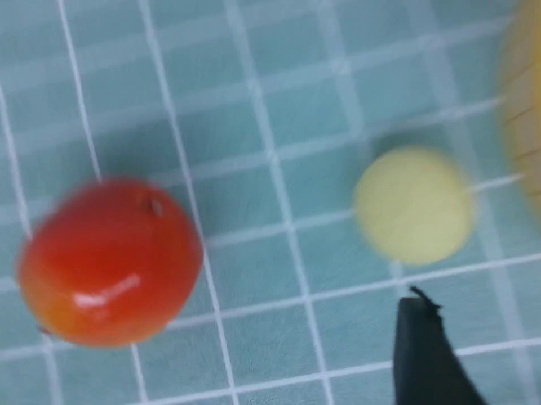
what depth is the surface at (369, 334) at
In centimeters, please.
24.0 cm

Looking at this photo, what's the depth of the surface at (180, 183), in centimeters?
26.0 cm

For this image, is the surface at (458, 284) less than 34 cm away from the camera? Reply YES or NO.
YES

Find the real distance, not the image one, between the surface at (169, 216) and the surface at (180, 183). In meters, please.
0.051 m

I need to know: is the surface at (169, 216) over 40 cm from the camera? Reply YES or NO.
NO

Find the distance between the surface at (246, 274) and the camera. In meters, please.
0.252 m

